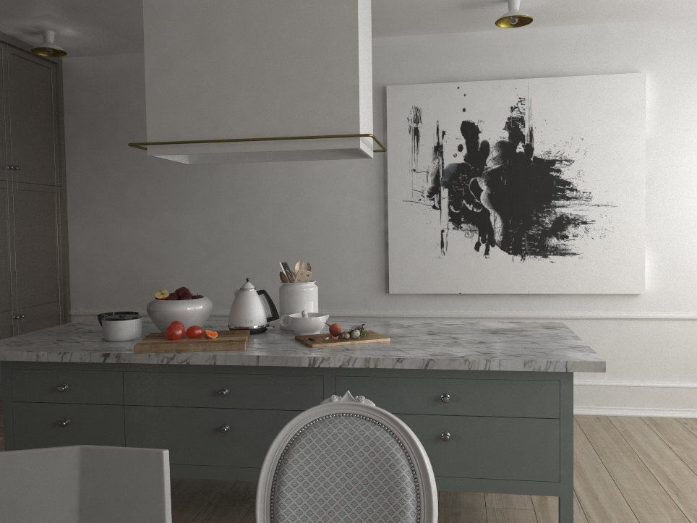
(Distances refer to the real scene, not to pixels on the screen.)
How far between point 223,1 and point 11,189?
2173 mm

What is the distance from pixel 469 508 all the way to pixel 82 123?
11.6ft

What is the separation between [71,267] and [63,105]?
3.68 feet

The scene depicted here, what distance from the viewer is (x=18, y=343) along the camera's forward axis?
258 cm

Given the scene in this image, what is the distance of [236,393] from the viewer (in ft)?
7.83

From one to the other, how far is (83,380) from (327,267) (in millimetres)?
1979

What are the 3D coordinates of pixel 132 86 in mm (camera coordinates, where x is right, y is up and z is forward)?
(-1469, 1191, 4366)

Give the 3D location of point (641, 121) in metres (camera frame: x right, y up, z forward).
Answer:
(1.74, 0.83, 3.80)

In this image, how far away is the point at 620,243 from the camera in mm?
3852

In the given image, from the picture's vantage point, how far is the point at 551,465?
7.24 feet

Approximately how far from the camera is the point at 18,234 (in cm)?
402

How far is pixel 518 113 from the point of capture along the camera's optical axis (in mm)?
3912

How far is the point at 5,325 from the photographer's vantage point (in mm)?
3905

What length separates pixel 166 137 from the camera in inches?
105

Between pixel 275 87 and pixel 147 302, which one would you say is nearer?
pixel 275 87

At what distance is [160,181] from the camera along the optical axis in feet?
14.3

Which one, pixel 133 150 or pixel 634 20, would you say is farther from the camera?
pixel 133 150

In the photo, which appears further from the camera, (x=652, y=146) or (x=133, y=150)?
(x=133, y=150)

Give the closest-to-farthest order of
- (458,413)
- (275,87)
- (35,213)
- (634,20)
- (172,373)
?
(458,413)
(172,373)
(275,87)
(634,20)
(35,213)

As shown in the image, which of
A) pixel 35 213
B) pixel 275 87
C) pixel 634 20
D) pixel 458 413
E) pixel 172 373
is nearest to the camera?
pixel 458 413

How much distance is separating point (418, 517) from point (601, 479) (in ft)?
6.80

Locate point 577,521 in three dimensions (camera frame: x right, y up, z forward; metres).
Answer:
(0.90, -1.02, 2.52)

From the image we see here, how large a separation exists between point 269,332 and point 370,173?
168 centimetres
